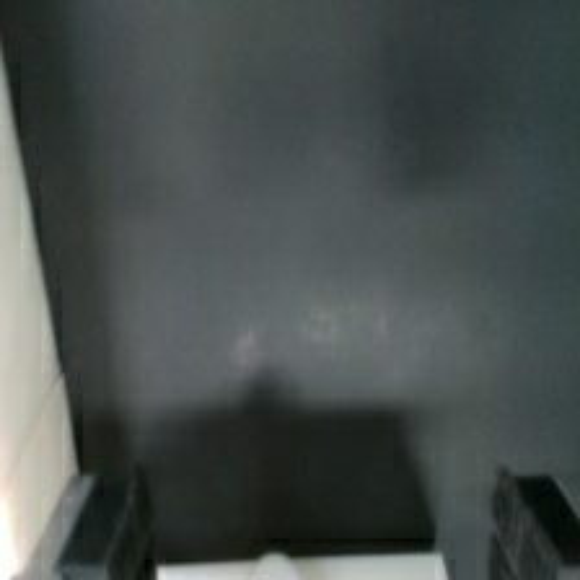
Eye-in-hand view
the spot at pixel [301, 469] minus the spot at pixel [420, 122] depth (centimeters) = 2.8
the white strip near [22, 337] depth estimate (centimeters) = 9.9
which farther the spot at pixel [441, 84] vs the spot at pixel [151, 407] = spot at pixel [151, 407]
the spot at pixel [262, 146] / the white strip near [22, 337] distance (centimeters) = 6.4
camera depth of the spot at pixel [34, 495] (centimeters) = 10.3
